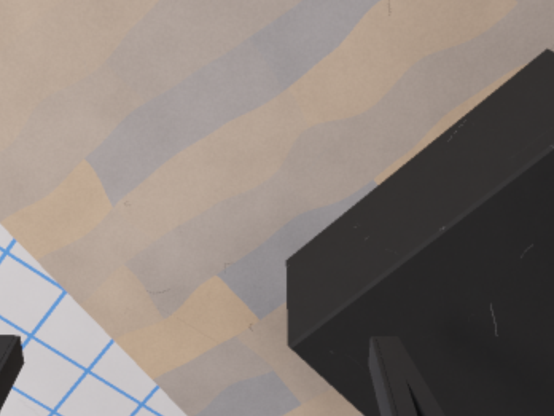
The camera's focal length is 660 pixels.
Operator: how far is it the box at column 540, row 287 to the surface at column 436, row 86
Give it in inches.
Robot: Approx. 2.4 inches
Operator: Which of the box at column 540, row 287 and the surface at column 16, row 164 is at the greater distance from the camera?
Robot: The surface at column 16, row 164
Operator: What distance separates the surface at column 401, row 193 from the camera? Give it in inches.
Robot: Approx. 7.1 inches
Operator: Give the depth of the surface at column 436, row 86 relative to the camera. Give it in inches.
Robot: Approx. 7.2 inches
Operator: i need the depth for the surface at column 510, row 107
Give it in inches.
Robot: Approx. 6.7 inches
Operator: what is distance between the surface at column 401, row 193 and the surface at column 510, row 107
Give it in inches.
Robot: Approx. 1.4 inches
